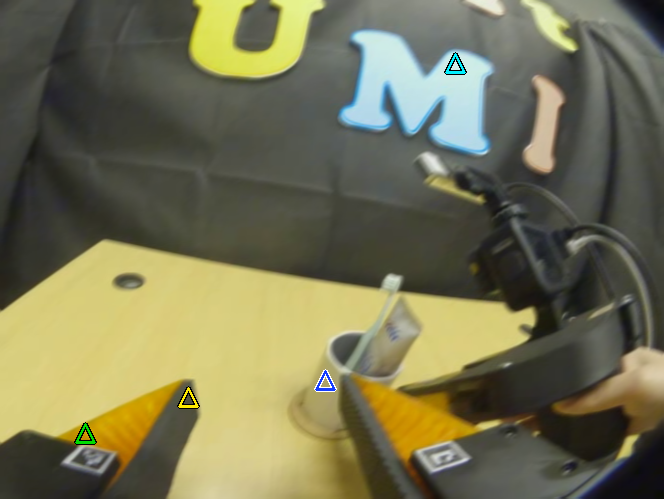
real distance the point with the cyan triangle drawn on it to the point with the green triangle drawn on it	1.036 m
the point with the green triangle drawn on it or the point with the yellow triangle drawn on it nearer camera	the point with the green triangle drawn on it
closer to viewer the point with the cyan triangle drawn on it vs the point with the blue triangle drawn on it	the point with the blue triangle drawn on it
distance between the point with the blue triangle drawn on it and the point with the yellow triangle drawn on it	0.176 m
